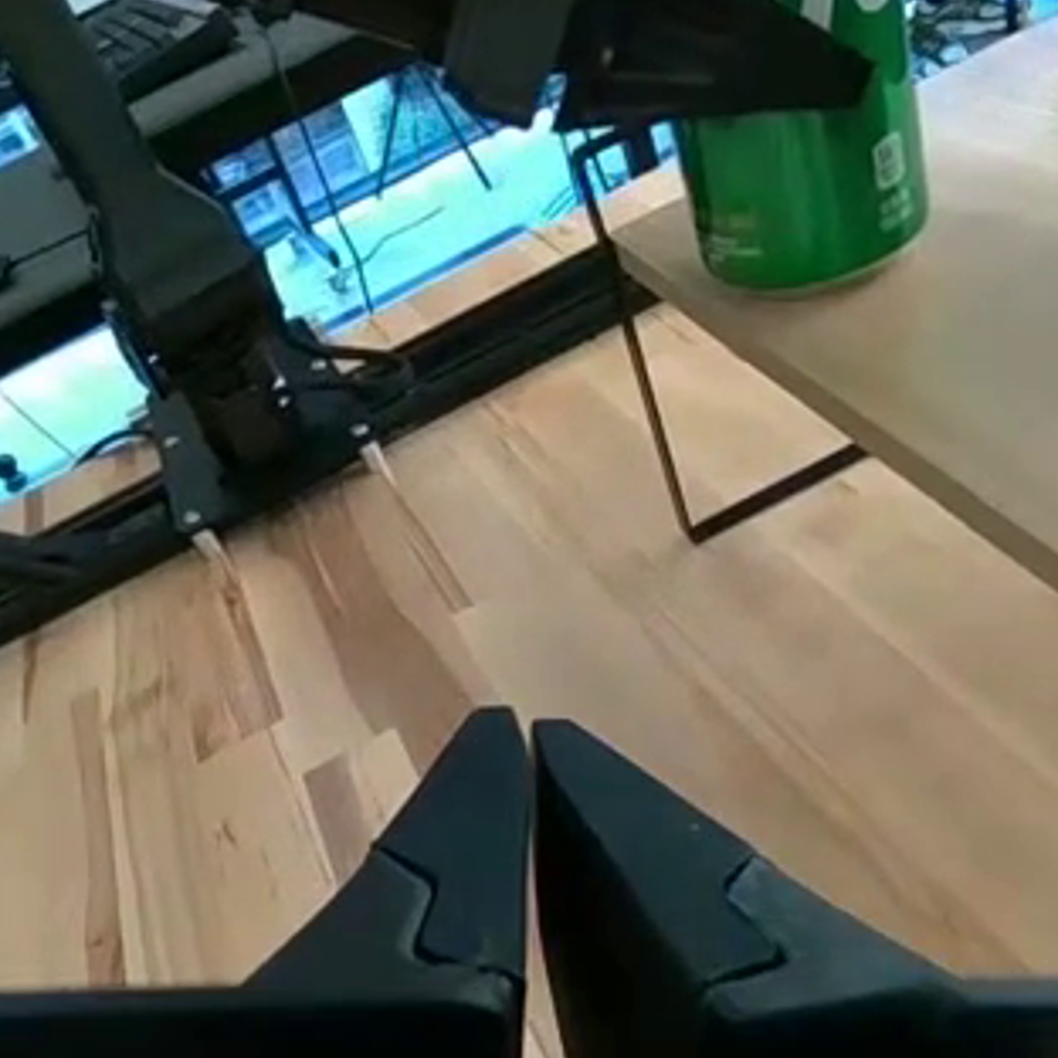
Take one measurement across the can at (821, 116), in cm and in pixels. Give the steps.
Real size ≈ 6.1 cm
Endpoints: (680, 133), (912, 106)
Size in the image = √((912 - 680)² + (133 - 106)²) = 234 px
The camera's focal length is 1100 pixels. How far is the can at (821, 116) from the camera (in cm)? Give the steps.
Depth = focal length · real size / size in the image = 1100 · 6.1 / 234 = 28.7 cm
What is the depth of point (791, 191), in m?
0.300
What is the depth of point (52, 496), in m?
0.755
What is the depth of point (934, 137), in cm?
36.8
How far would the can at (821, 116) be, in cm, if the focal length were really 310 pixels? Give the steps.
Depth = focal length · real size / size in the image = 310 · 6.1 / 234 = 8.1 cm
